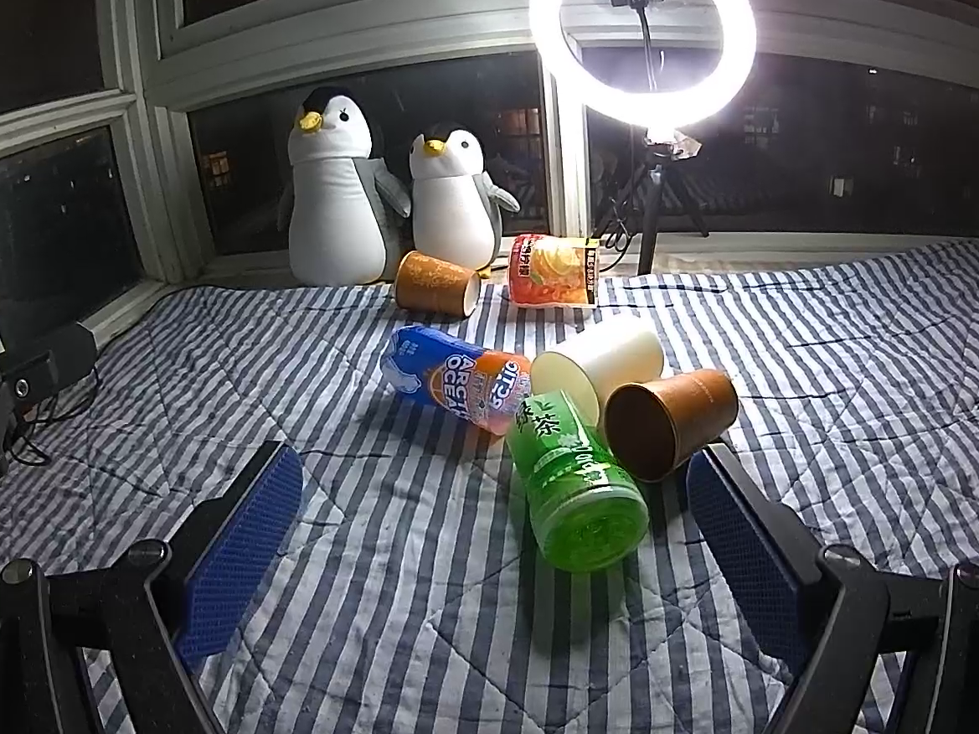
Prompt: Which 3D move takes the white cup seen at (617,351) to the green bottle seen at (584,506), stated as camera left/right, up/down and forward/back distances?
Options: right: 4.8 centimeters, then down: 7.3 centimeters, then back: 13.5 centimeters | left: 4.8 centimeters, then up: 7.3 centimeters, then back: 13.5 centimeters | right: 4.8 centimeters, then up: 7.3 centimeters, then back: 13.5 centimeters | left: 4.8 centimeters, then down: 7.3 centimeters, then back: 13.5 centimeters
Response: left: 4.8 centimeters, then down: 7.3 centimeters, then back: 13.5 centimeters

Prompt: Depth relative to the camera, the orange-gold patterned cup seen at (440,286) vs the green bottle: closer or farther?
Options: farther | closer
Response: farther

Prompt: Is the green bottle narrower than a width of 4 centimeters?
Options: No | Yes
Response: No

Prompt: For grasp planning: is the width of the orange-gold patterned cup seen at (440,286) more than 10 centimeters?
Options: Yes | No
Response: No

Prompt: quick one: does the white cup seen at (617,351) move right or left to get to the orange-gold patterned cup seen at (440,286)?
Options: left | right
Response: left

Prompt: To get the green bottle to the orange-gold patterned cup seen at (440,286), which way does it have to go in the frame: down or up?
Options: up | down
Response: up

